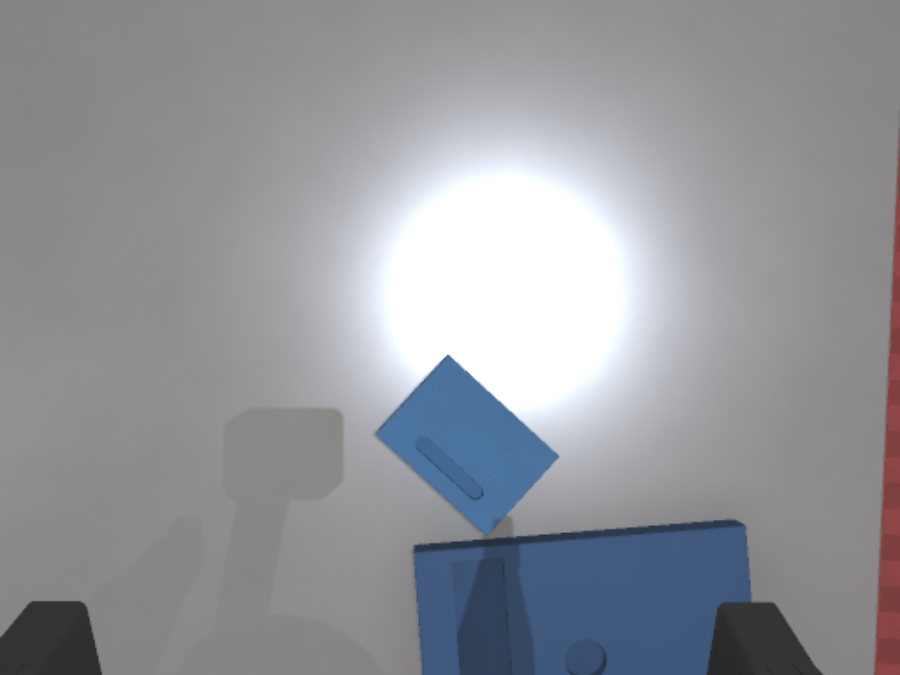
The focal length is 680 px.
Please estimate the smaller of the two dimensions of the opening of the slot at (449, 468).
Roughly 0.7 cm
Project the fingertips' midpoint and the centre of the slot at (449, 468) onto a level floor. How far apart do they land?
Roughly 1.2 cm
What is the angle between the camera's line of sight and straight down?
Roughly 1 deg
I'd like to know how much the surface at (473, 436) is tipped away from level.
Roughly 0 deg
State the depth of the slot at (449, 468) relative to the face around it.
Roughly 0.4 cm
